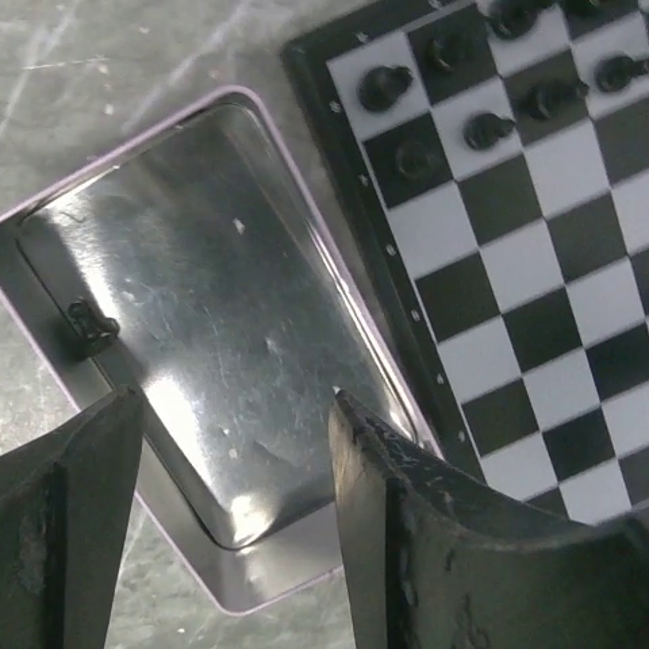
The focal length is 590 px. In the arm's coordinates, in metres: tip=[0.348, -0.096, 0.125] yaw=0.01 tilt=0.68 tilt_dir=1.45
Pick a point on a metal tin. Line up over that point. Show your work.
Metal tin: at (177, 239)
Spot straight below the gripper: (218, 311)
Error right in the image ~ -0.018 m
Error up in the image ~ 0.032 m
Image right, in the arm's axes = (cos(yaw), sin(yaw)) = (cos(0.01), sin(0.01)) = (1.000, 0.010)
Image up, in the arm's axes = (-sin(yaw), cos(yaw)) = (-0.010, 1.000)
Move = error right * image right + error up * image up = -0.018 * (1.000, 0.010) + 0.032 * (-0.010, 1.000) = (-0.018, 0.032) m
Goal = tip + move = (0.348, -0.096) + (-0.018, 0.032) = (0.330, -0.064) m
Distance to move = sqrt((-0.018)**2 + 0.032**2) = 0.037 m
Lined up already (within 0.02 m)? 0.037 >= 0.02, so no
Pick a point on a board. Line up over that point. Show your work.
Board: at (599, 256)
Spot straight below the gripper: (218, 311)
Error right in the image ~ 0.170 m
Error up in the image ~ 0.027 m
Image right, in the arm's axes = (cos(yaw), sin(yaw)) = (cos(0.01), sin(0.01)) = (1.000, 0.010)
Image up, in the arm's axes = (-sin(yaw), cos(yaw)) = (-0.010, 1.000)
Move = error right * image right + error up * image up = 0.170 * (1.000, 0.010) + 0.027 * (-0.010, 1.000) = (0.170, 0.029) m
Goal = tip + move = (0.348, -0.096) + (0.170, 0.029) = (0.518, -0.067) m
Distance to move = sqrt(0.170**2 + 0.029**2) = 0.172 m
Lined up already (within 0.02 m)? 0.172 >= 0.02, so no
